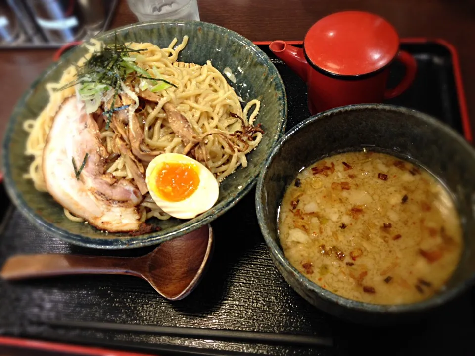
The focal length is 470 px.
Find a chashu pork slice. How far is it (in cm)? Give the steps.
Position in the image: (92, 177)
Edge pixels: (55, 116), (118, 231)
Span in the image = √((118 - 55)² + (231 - 116)²) = 131 px
Real span ≈ 11.2 cm
Distance from the camera = focal length · real span / span in the image = 470 · 11.2 / 131 = 40.2 cm
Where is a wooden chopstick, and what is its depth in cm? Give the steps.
Position in the image: (202, 332)
Edge pixels: (45, 322), (332, 342)
Span in the image = √((332 - 45)² + (342 - 322)²) = 288 px
Real span ≈ 21.1 cm
Distance from the camera = focal length · real span / span in the image = 470 · 21.1 / 288 = 34.4 cm
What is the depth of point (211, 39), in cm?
45.4
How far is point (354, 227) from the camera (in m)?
0.32
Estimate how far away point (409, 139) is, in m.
0.33
